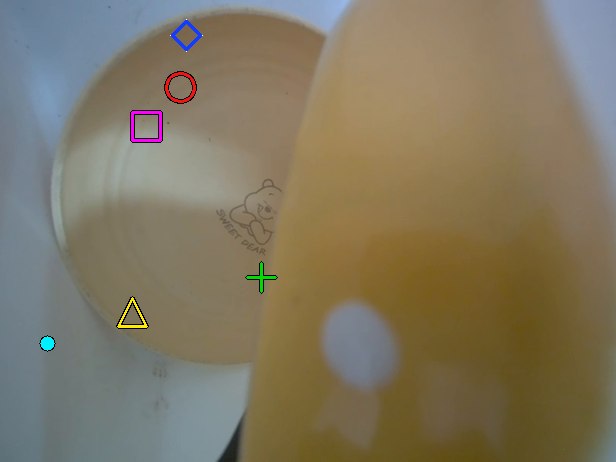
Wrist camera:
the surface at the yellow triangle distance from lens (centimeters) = 14.6
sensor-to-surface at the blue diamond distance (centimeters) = 12.1
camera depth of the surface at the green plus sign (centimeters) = 18.7
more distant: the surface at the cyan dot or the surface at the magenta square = surface at the cyan dot
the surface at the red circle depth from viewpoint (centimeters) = 13.0
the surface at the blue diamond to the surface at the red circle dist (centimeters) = 2.2
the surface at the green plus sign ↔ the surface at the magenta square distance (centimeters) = 11.0
